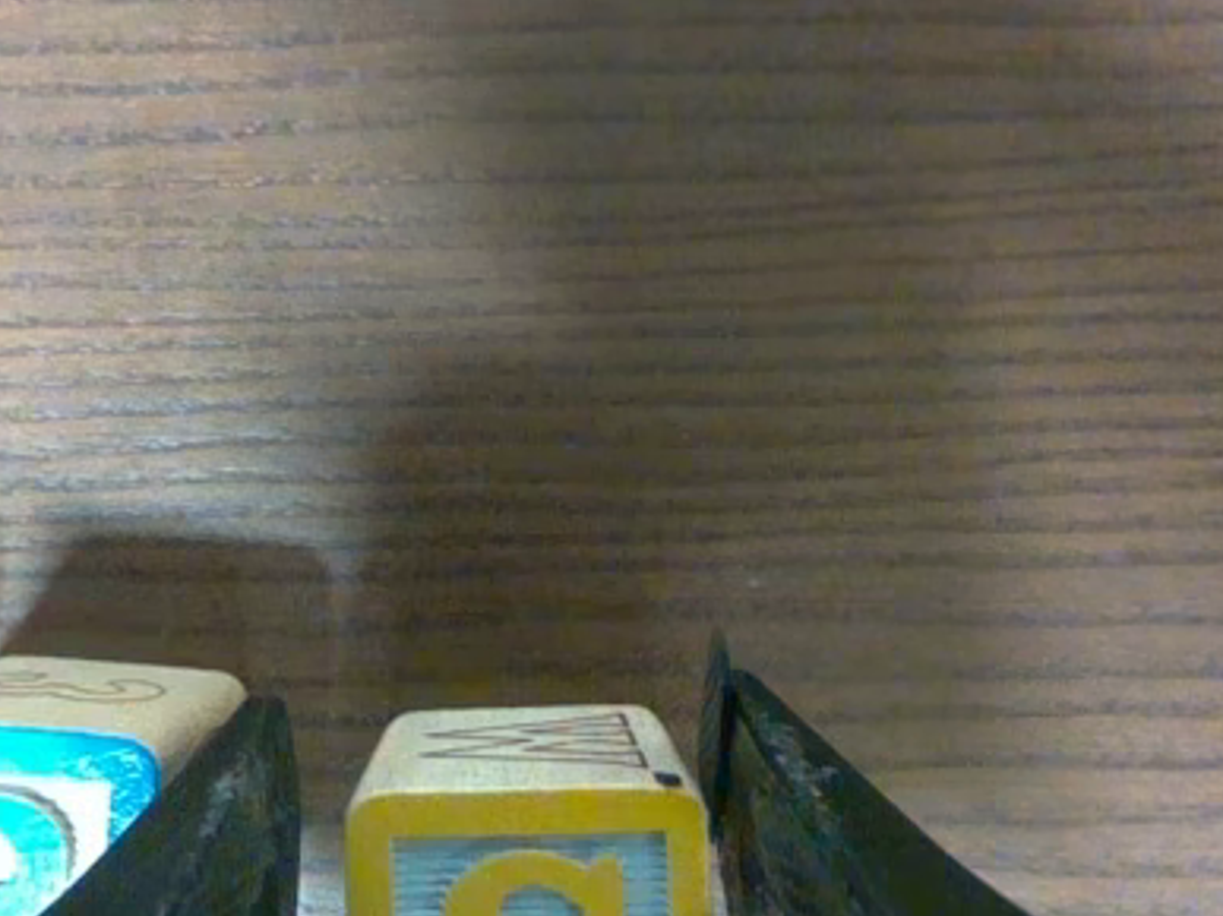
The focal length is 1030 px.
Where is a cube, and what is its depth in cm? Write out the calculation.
Pixel: (529, 819)
Endpoints: (346, 841), (706, 841)
Size in pixels = 706 - 346 = 360 px
True size ~ 2.8 cm
Depth = focal length * true size / size in pixels = 1030 * 2.8 / 360 = 8.0 cm
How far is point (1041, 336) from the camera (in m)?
0.11
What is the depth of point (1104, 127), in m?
0.12
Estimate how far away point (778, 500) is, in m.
0.11
